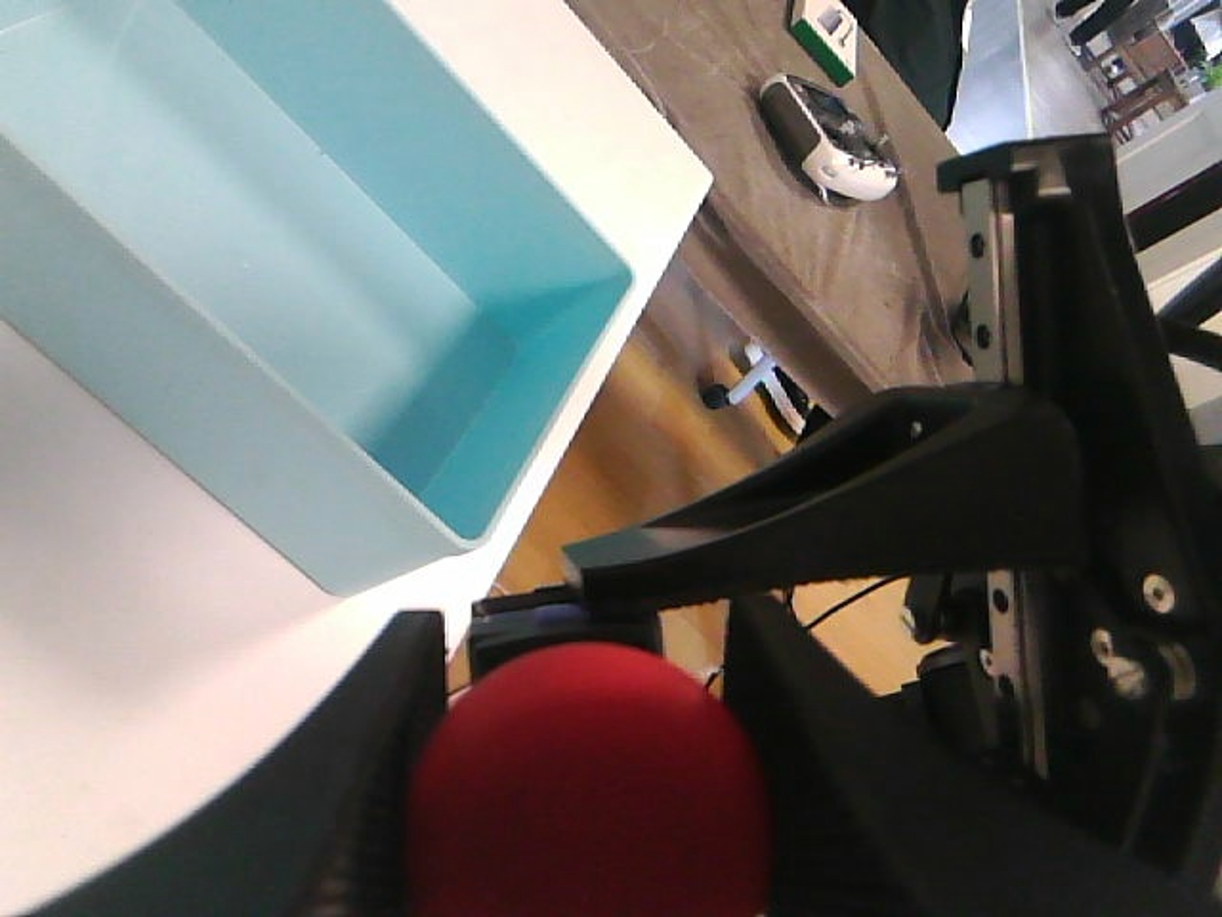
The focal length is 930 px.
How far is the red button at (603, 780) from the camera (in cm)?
9.6
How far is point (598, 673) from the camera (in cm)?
10.1
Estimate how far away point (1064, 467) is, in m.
0.153
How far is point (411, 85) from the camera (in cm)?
52.4
